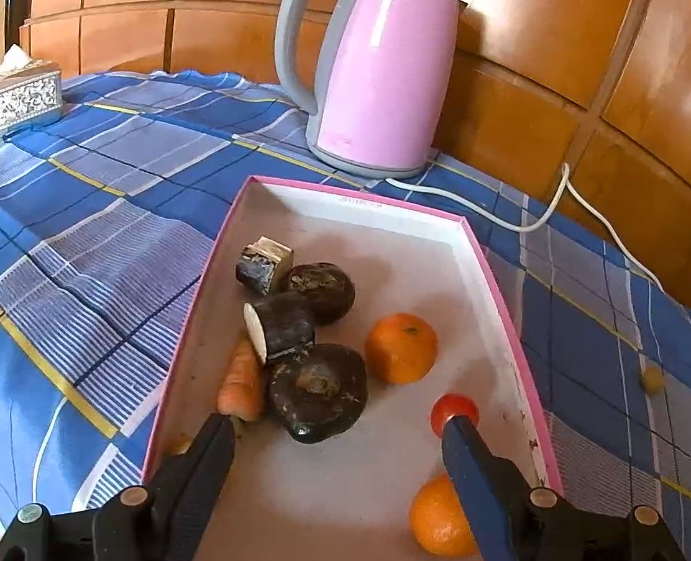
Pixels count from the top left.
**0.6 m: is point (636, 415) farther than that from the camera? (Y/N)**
N.

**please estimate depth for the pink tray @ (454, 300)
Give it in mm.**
Approximately 275 mm.

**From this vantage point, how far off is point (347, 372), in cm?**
I'd estimate 17 cm.

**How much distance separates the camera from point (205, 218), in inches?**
I'd say 11 in.

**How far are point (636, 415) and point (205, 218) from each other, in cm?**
About 40 cm.

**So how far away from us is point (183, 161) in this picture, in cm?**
36 cm from the camera.

